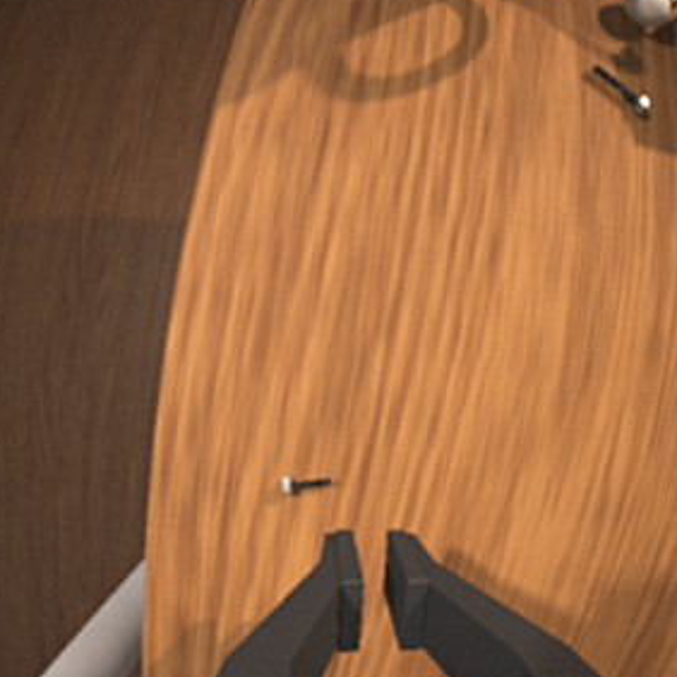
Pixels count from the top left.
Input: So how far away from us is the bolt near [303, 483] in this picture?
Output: Its depth is about 7 inches.
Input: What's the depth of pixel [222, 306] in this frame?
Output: Maybe 8 inches.
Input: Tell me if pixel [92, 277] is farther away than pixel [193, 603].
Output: yes
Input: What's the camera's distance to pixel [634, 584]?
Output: It's roughly 8 inches from the lens.
